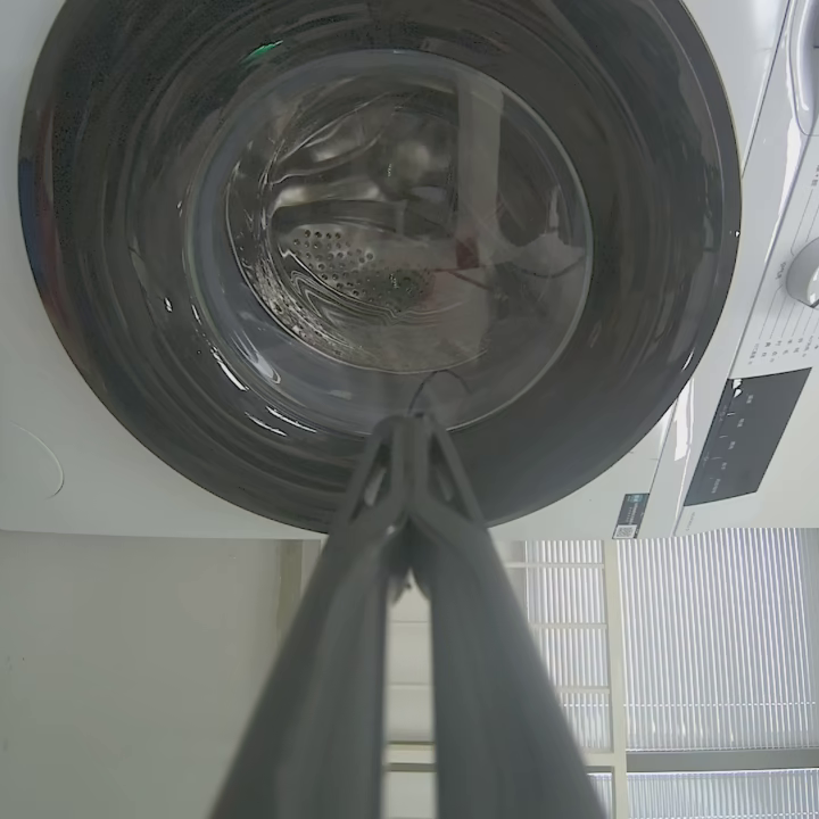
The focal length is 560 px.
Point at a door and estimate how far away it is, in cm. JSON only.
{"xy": [118, 377], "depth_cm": 42.5}
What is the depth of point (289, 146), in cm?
40.9
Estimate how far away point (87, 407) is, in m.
0.502
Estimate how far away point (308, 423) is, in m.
0.499
